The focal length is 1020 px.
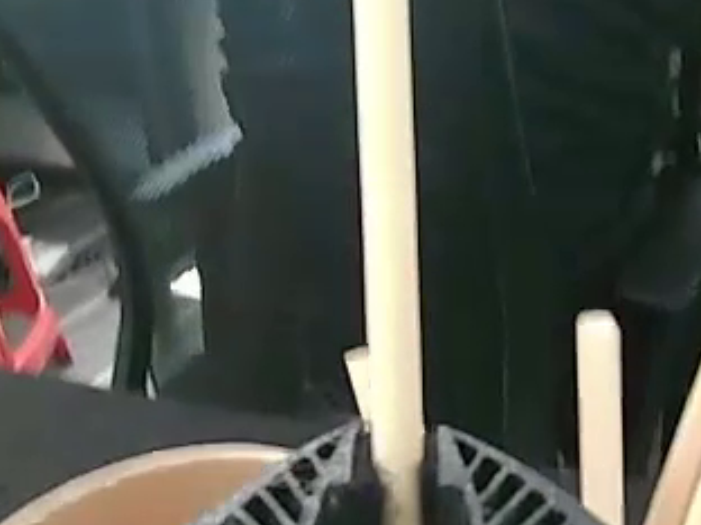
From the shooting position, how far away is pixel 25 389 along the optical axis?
1.838 ft

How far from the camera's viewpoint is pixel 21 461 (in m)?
0.50

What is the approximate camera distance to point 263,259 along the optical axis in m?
0.73

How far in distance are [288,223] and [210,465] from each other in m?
0.50

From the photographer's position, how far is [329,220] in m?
0.69

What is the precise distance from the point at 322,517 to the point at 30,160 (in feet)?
7.63

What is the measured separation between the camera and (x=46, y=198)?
241.2 centimetres

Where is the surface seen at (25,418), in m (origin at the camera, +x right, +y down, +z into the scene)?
(-0.162, 0.079, 0.536)

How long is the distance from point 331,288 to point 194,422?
0.23 m

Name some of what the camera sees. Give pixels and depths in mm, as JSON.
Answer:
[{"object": "chopstick", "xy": [376, 90], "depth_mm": 135}]

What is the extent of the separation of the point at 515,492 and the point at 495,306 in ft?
1.77

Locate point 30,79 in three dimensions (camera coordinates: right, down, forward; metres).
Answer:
(-0.226, -0.130, 0.761)

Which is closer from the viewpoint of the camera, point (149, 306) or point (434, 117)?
point (434, 117)

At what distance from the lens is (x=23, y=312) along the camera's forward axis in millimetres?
1815

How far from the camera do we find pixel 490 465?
121mm

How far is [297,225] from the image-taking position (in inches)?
27.47
